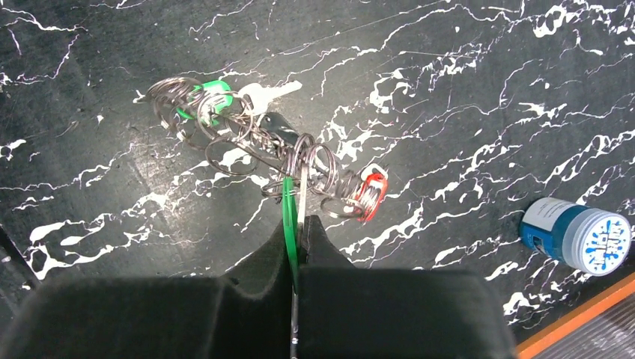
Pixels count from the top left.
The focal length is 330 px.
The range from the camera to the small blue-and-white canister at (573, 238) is 0.310 m.
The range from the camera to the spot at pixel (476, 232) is 0.353 m.
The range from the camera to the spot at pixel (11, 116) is 0.228 m.
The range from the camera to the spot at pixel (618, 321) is 0.427 m.
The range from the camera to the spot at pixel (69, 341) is 0.031 m.
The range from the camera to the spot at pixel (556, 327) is 0.384 m.
